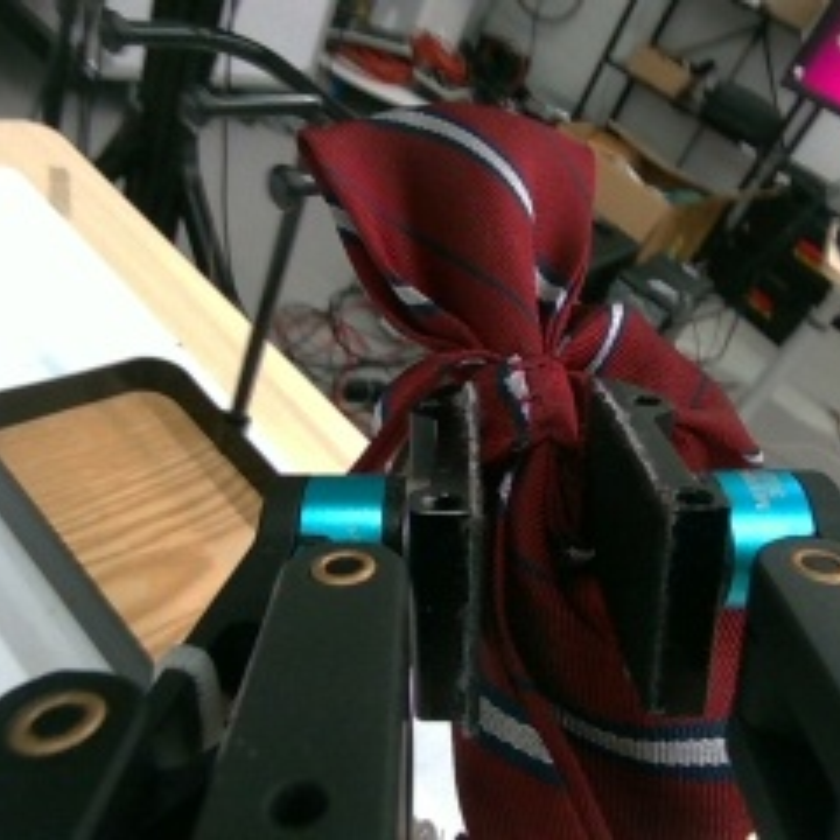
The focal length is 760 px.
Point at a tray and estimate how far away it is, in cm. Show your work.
Location: (124, 477)
Edge pixels: (37, 561), (224, 420)
Apparent span = sqrt((224 - 37)^2 + (561 - 420)^2) = 234 px
Physical span ≈ 10.4 cm
Distance from the camera = focal length * physical span / apparent span = 760 * 10.4 / 234 = 33.8 cm
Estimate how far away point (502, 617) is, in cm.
9.8
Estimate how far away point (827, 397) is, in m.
1.689
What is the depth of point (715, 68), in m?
2.947
